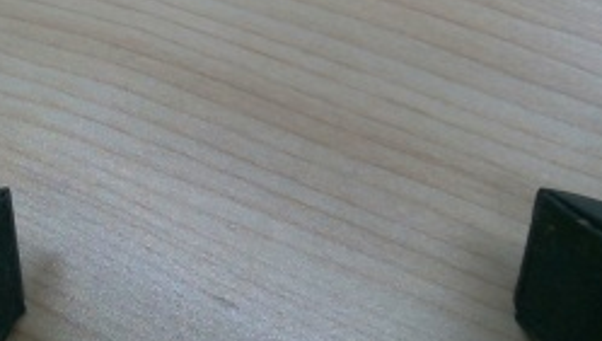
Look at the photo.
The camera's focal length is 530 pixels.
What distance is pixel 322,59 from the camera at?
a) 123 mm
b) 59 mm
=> a) 123 mm
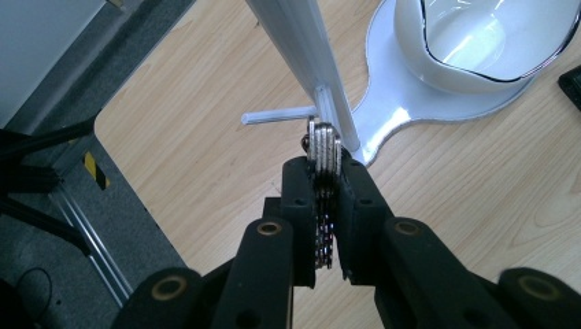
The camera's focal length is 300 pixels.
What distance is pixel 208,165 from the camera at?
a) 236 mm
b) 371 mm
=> b) 371 mm
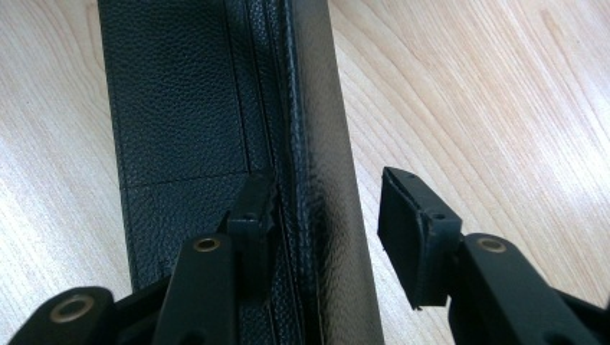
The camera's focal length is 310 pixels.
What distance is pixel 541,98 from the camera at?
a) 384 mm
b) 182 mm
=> b) 182 mm
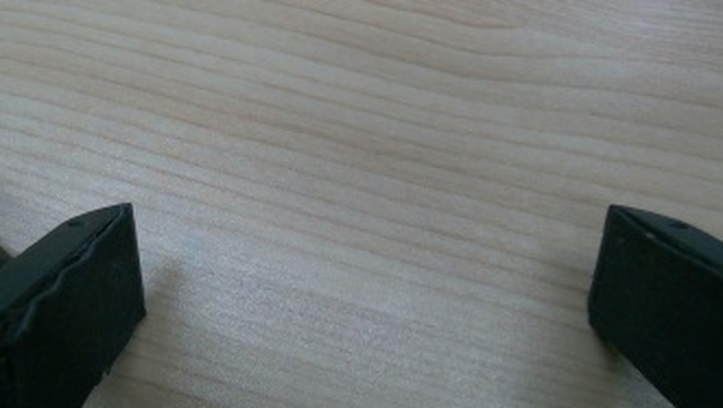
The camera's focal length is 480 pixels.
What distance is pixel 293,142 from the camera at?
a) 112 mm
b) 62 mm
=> a) 112 mm
